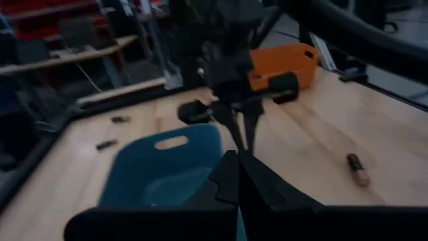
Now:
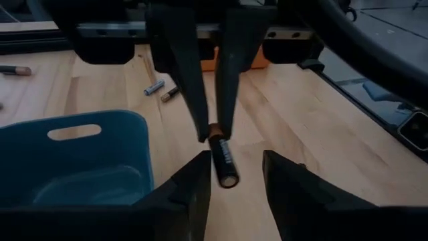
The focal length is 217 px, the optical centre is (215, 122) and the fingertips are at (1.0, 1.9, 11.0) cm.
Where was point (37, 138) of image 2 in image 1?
[147, 149]
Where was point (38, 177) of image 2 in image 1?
[148, 178]
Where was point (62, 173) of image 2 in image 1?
[162, 175]
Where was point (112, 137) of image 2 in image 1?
[196, 145]
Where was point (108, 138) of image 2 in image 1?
[194, 146]
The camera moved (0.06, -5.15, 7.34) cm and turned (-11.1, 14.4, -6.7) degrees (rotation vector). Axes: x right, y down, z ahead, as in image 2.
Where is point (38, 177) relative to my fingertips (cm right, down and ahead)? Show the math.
Match in image 1: (148, 178)
Lens distortion: small
With the camera's turn undone = (148, 178) rotated by (11.1, -14.4, 6.7) degrees = (80, 126)
Disparity in y = 126 - 177 = -51 px
Pixels from centre = 126 - 122 = 4 px
Depth = (focal length · move down - pixels from centre · move ahead) / disparity = (217 · (-5.15) - 4 · 7.34) / (-51) = (-1117.55 - 29.36) / (-51) = -1146.91 / (-51) = 22.5 cm
Right of the camera ≈ -18.6 cm
Down from the camera ≈ 5.8 cm
From the fingertips = (right, down, depth) - fingertips = (-18.6, 5.8, 22.5) - (1.0, 1.9, 11.0) = (-19.6, 3.9, 11.5) cm
Would closing now pinch that exact spot? no
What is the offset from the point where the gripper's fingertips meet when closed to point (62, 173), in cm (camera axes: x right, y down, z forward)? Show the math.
Match in image 1: (162, 175)
Lens distortion: small
With the camera's turn undone = (162, 175) rotated by (11.1, -14.4, 6.7) degrees = (97, 125)
Disparity in y = 125 - 173 = -48 px
Pixels from centre = 125 - 122 = 3 px
Depth = (focal length · move down - pixels from centre · move ahead) / disparity = (217 · (-5.15) - 3 · 7.34) / (-48) = (-1117.55 - 22.02) / (-48) = -1139.57 / (-48) = 23.7 cm
Right of the camera ≈ -16.9 cm
Down from the camera ≈ 5.6 cm
From the fingertips = (right, down, depth) - fingertips = (-16.9, 5.6, 23.7) - (1.0, 1.9, 11.0) = (-17.9, 3.7, 12.7) cm
Would closing now pinch that exact spot? no
